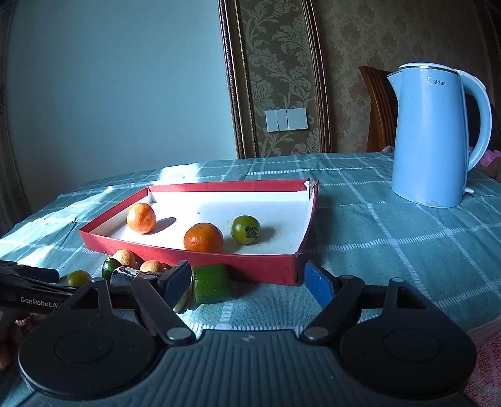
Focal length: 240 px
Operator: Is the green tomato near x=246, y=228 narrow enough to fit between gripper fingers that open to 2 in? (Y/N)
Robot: Y
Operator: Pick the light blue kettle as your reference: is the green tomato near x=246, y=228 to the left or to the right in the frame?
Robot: Left
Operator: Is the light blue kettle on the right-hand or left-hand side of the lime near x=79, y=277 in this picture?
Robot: Right
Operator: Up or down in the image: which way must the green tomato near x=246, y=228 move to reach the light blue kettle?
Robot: Up
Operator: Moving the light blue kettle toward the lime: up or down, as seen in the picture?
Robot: Down
